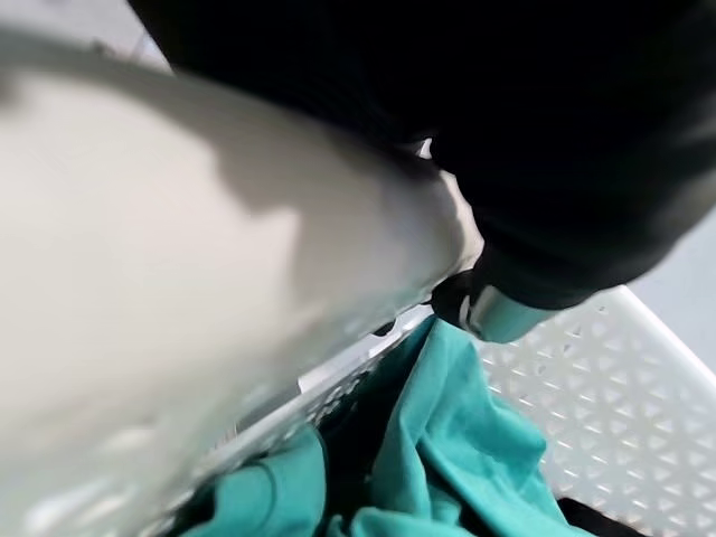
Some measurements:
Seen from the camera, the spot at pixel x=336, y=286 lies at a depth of 3in.
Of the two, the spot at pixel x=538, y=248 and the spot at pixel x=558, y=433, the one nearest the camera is the spot at pixel x=538, y=248.
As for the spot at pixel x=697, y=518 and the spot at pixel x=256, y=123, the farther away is the spot at pixel x=697, y=518.
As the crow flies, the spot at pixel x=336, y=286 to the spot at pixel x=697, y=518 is 9in.
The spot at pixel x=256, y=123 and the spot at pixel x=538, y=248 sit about 2in from each other.
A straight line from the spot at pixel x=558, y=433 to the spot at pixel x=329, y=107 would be 8in long.
